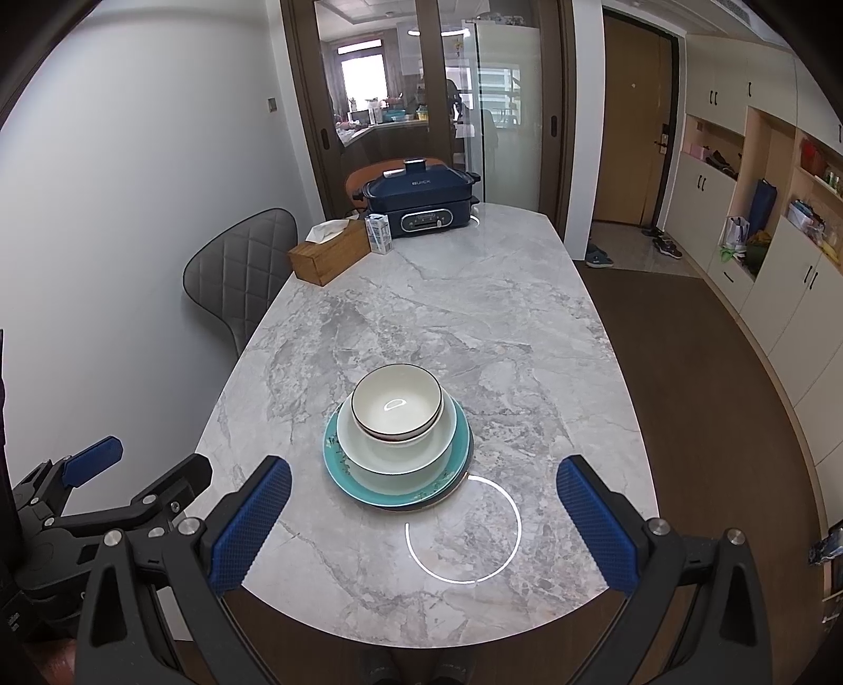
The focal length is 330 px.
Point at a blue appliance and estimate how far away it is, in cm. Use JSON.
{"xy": [420, 198], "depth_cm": 85.7}
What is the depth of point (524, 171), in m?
1.786
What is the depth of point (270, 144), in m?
1.275
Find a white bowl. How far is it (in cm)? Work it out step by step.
Position in the image: (396, 403)
Edge pixels: (351, 404), (442, 400)
Span in the image = √((442 − 351)² + (404 − 400)²) = 91 px
Real span ≈ 12.3 cm
Distance = focal length × real span ÷ span in the image = 330 × 12.3 ÷ 91 = 44.6 cm
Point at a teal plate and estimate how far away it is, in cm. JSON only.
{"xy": [335, 457], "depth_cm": 45.4}
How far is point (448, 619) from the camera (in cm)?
31.9
